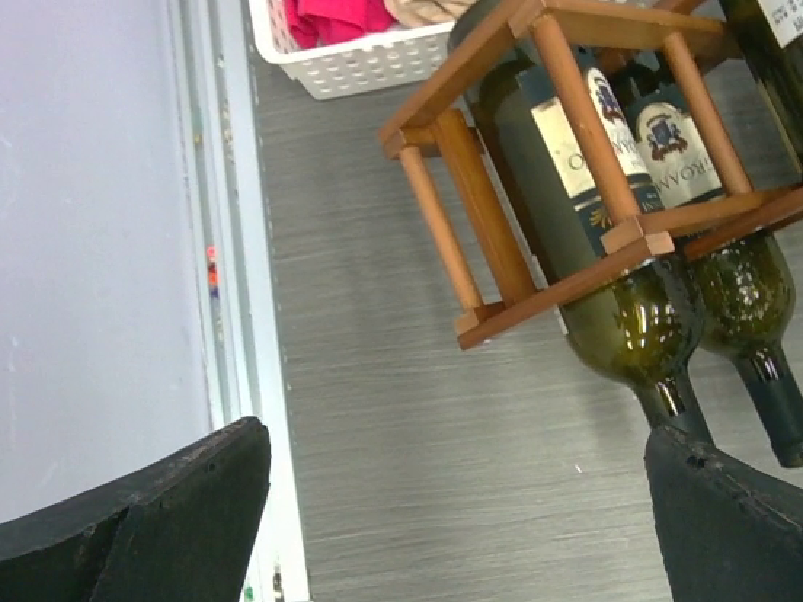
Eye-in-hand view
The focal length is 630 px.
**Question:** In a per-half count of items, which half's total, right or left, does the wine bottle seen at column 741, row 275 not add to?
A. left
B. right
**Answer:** A

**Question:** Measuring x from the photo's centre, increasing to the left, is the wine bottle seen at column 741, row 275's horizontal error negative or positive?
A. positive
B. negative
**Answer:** B

